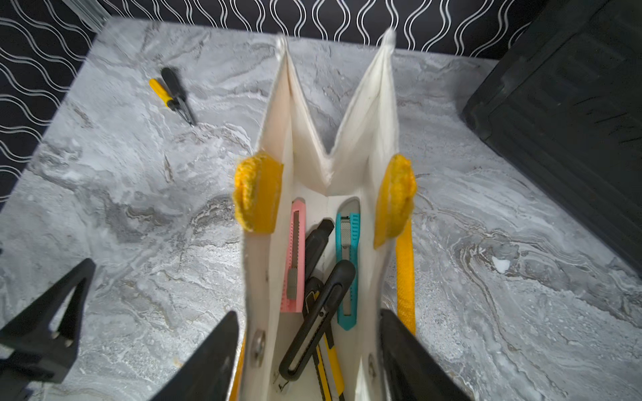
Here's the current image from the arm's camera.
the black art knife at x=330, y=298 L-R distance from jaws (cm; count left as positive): -2.1
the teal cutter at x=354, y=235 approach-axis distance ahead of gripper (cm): 19.0
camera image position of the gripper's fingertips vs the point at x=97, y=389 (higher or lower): higher
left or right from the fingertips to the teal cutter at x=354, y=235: right
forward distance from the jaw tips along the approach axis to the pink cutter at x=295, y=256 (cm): 16.1
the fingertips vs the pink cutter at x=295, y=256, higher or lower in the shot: lower
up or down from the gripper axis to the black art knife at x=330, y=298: down
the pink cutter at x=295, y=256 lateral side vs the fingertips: left
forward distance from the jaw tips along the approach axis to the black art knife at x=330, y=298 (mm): 130
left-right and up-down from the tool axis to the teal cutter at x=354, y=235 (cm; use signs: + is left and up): (-5.6, -9.4)
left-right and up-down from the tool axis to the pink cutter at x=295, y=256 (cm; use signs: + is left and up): (2.3, -10.3)
